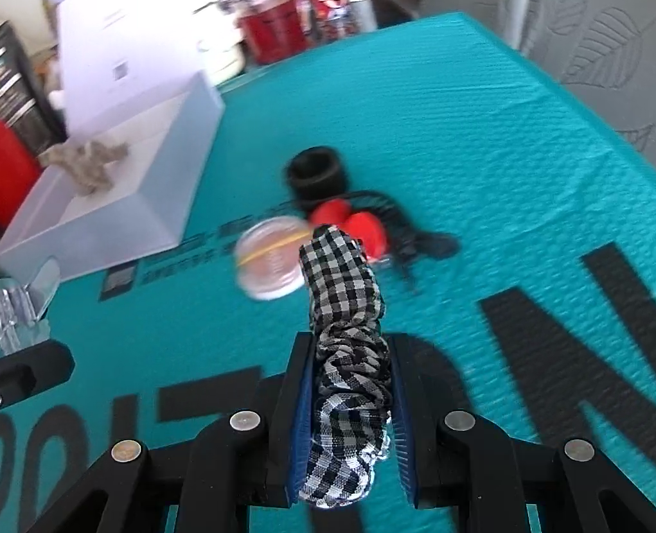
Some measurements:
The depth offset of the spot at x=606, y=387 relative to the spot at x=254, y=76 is -12.6 inches.
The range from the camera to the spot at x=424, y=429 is 3.1 inches.
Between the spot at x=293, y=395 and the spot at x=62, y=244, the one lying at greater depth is the spot at x=62, y=244.
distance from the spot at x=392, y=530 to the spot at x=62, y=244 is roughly 12.5 inches
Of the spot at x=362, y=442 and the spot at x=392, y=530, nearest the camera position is the spot at x=362, y=442.
